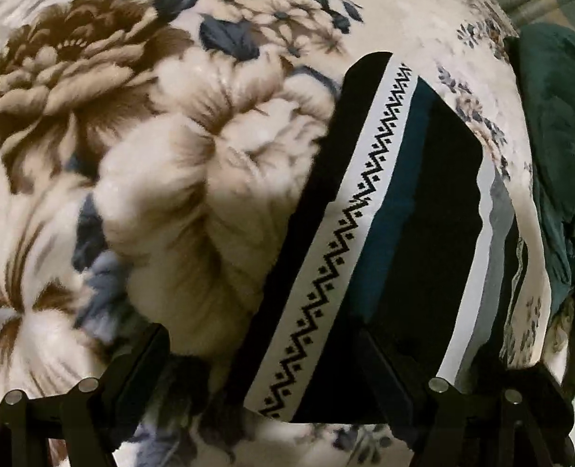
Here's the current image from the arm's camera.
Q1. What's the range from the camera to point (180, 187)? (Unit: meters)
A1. approx. 0.137 m

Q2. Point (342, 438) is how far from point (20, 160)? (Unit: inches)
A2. approx. 10.3 in

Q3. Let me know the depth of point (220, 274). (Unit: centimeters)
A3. approx. 14.3 cm

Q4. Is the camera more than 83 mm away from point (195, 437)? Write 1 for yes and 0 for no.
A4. 1

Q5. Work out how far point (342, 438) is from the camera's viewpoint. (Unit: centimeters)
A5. approx. 16.5 cm

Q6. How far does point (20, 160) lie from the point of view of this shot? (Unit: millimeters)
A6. approx. 98 mm

